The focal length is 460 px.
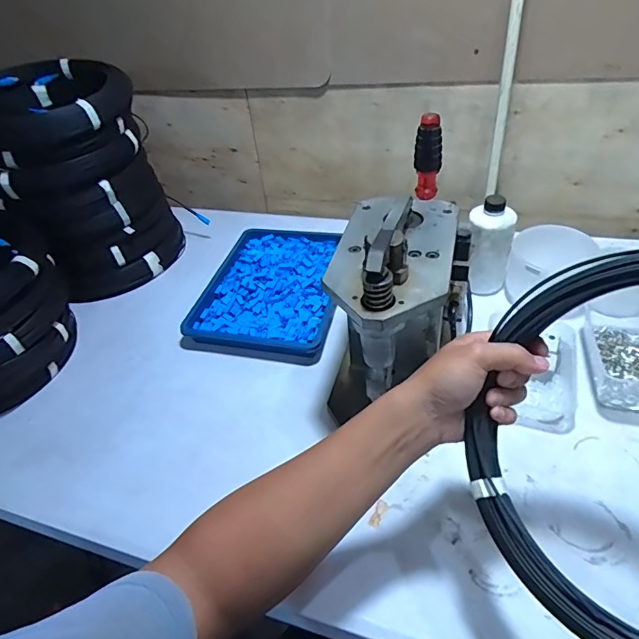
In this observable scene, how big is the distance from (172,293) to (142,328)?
86mm

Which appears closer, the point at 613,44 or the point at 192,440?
the point at 192,440

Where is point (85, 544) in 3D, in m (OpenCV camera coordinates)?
(-0.270, 0.260, 0.527)

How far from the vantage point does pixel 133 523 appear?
54.8 cm

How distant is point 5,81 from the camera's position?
731 millimetres

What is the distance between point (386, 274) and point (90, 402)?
1.589ft

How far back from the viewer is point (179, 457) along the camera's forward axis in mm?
609

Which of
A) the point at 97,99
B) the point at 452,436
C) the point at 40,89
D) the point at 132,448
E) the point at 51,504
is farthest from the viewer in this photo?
the point at 40,89

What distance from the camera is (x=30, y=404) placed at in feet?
2.22

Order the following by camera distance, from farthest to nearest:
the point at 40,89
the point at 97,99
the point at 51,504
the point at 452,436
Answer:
the point at 40,89
the point at 97,99
the point at 51,504
the point at 452,436

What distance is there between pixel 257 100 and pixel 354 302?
71.4 cm

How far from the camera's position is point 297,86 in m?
0.93

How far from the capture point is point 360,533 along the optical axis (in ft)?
1.66

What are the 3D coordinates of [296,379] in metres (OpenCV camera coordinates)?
(-0.035, 0.089, 0.690)

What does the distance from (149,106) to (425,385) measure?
1.00 meters

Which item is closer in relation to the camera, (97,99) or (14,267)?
(14,267)

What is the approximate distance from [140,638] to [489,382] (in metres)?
0.31

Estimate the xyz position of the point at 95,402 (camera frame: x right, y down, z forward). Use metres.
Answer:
(-0.326, 0.120, 0.663)

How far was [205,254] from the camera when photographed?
945 millimetres

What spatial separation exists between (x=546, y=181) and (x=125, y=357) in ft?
2.85

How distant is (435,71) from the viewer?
864 mm

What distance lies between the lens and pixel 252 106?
1.00m

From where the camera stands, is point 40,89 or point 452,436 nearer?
point 452,436
